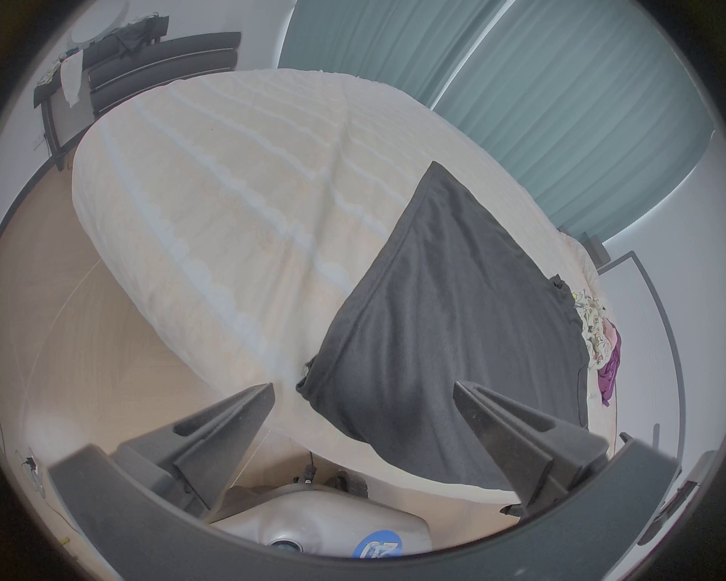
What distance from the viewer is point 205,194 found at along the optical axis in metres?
0.136

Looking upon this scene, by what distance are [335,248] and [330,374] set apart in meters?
0.101

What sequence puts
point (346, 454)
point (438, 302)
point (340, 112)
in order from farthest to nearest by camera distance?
point (340, 112)
point (438, 302)
point (346, 454)

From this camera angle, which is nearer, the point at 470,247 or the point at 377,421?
the point at 377,421

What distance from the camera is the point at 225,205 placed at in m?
0.140

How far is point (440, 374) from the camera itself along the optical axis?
0.144 meters

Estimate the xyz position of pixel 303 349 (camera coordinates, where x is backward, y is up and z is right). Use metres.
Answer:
(-0.122, -0.037, -0.037)

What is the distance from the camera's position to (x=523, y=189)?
883mm

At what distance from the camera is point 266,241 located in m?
0.143

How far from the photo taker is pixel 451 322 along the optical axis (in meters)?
0.172

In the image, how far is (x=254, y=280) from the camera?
0.418 ft

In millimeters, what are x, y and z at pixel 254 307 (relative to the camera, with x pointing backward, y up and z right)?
(-121, -11, -71)

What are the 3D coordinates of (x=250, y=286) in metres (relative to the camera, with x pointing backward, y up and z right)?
(-0.125, 0.003, -0.076)

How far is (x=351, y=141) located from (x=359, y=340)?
0.303m

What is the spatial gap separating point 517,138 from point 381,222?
1.635m

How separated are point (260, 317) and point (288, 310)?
0.76 inches

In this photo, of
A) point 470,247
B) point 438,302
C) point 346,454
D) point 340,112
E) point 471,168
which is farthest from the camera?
point 471,168

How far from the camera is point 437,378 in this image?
14.2 cm

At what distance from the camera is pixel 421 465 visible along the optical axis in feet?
0.376

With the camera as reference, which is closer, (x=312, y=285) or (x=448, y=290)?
(x=312, y=285)

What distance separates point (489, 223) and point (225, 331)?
1.364 ft

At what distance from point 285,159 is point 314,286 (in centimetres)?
16.5
